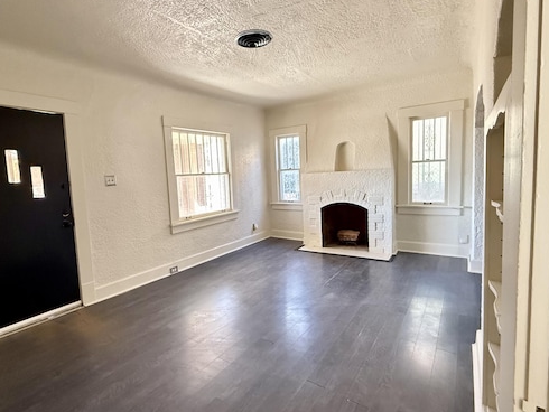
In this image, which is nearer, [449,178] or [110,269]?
[110,269]

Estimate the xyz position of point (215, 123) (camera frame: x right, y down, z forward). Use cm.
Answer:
(-92, -126, 453)

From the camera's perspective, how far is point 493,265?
64.7 inches

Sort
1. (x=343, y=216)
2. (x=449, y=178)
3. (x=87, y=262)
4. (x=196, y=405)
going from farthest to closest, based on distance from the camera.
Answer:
(x=343, y=216) > (x=449, y=178) > (x=87, y=262) > (x=196, y=405)

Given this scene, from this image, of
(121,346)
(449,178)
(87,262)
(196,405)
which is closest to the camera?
(196,405)

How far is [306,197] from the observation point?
5.12m

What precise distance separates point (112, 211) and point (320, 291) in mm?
2420

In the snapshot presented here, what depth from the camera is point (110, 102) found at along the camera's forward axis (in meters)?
3.11

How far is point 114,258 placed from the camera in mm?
3211

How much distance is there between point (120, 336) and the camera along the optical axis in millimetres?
2396

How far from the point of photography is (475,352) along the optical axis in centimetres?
218

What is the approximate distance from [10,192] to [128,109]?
58.0 inches

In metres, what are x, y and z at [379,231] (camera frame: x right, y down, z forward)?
(1.47, 0.36, 4.57)

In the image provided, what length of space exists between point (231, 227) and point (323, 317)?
257cm

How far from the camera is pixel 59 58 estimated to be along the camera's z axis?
2.61 metres

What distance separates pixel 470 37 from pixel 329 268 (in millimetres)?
2821

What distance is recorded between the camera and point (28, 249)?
2527 mm

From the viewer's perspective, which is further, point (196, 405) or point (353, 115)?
point (353, 115)

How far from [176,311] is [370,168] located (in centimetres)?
335

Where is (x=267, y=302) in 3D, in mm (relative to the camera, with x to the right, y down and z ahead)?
(-93, 952, 3024)

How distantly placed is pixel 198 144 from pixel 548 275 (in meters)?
4.27

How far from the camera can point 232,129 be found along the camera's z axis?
16.0 ft

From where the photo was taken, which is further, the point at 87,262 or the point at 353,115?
the point at 353,115
